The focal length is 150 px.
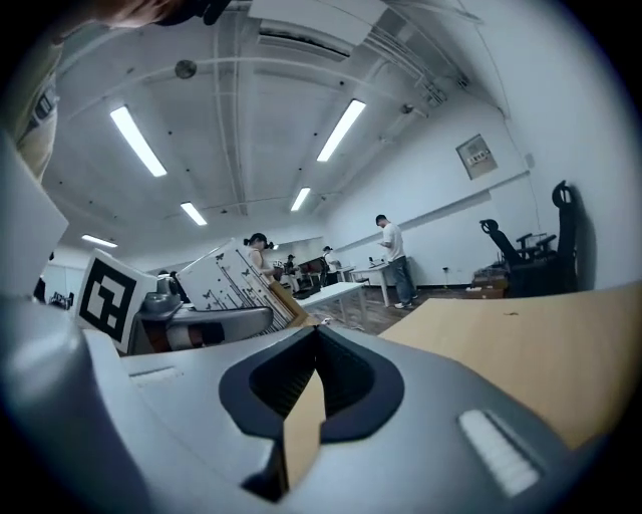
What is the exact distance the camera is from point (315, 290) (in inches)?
67.29

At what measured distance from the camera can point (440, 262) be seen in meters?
2.262

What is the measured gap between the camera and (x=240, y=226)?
464.8cm

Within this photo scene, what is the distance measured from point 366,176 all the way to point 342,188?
38.33 inches

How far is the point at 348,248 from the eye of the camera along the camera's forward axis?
4735 mm

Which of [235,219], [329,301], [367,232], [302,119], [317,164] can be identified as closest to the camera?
[329,301]

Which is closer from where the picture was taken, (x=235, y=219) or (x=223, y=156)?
(x=223, y=156)

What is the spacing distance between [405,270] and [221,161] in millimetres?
3957

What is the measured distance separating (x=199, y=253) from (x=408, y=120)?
6201mm

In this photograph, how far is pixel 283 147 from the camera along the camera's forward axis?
98.94 inches

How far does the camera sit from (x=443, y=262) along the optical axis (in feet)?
7.271

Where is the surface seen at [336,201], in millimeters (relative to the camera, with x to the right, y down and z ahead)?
(594, -1585, 4633)

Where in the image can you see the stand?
(236,280)

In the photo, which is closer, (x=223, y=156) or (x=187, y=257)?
(x=223, y=156)

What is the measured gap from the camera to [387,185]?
2850 millimetres

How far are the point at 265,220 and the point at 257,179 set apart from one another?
1834 mm

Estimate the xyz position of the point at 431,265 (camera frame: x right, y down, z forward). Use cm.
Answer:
(211.8, 25.7, 243.6)

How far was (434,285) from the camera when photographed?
2.436 m
